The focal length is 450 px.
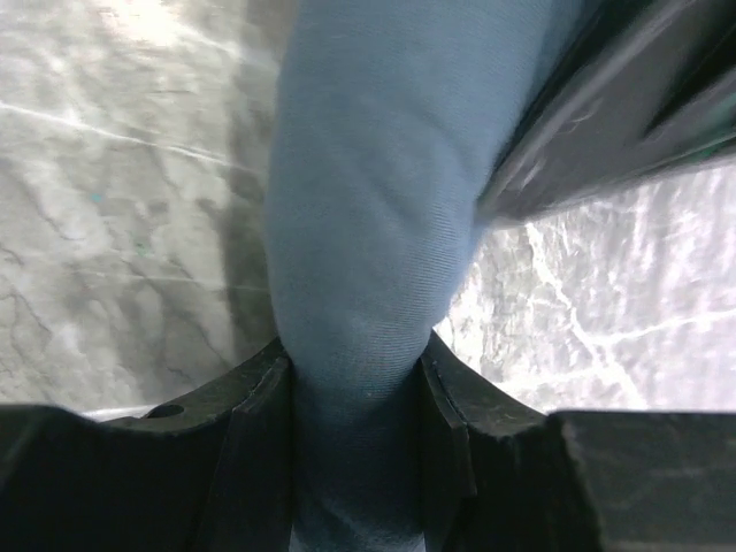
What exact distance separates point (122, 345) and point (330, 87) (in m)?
0.092

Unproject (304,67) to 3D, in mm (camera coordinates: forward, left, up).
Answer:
(94, 15, 43)

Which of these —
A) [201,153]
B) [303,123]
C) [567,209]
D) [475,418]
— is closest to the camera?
[475,418]

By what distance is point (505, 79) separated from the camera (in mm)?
88

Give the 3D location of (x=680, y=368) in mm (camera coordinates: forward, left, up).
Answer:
(342, -232, -73)

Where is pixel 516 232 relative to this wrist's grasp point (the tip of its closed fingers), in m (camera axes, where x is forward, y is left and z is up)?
(0.048, -0.066, 0.036)

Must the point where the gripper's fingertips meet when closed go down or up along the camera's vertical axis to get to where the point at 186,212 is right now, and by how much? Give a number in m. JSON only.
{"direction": "up", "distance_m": 0.035}

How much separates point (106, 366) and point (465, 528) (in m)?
0.107

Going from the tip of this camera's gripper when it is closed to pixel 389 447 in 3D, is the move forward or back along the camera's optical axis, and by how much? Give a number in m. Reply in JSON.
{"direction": "back", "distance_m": 0.045}

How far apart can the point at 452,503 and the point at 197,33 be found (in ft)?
0.389

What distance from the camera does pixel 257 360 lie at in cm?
10.6

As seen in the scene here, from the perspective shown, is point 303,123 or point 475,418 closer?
point 475,418

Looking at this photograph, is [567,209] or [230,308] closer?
[230,308]

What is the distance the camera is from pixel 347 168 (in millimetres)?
89

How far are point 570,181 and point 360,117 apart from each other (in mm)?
49

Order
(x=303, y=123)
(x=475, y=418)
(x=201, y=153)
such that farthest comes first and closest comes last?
1. (x=201, y=153)
2. (x=303, y=123)
3. (x=475, y=418)

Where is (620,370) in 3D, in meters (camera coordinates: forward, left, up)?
(0.290, -0.157, -0.063)

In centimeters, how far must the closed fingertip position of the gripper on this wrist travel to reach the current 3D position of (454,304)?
5.6

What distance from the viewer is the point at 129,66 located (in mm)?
107

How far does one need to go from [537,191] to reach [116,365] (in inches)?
4.75

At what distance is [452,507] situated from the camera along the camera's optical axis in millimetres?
64

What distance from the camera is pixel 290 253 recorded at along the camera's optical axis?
0.318ft

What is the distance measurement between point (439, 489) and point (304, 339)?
42mm

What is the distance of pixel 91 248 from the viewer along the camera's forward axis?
11.4 cm

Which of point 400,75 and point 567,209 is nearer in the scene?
point 400,75

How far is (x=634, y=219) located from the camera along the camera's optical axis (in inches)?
9.59

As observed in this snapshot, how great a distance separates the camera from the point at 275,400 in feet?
0.307
